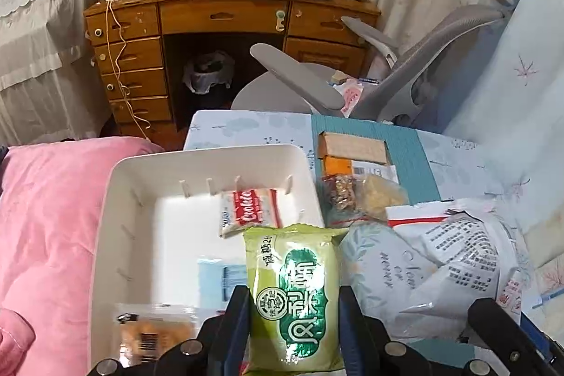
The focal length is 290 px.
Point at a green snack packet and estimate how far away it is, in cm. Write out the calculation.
Pixel: (293, 300)
Edges: (254, 302), (338, 298)
Span in pixels = sqrt((338 - 254)^2 + (302 - 298)^2) = 84 px
True span ≈ 3.4 cm
Depth = focal length * true span / span in pixels = 290 * 3.4 / 84 = 11.7 cm
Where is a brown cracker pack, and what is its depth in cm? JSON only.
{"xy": [354, 147], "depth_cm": 46.2}
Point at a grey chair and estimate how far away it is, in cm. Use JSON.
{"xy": [388, 84], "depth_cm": 50.4}
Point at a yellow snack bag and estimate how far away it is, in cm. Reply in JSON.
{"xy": [379, 196], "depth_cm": 38.2}
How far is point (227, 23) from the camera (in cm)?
85.6
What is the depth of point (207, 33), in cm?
90.7
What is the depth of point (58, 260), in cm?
42.8
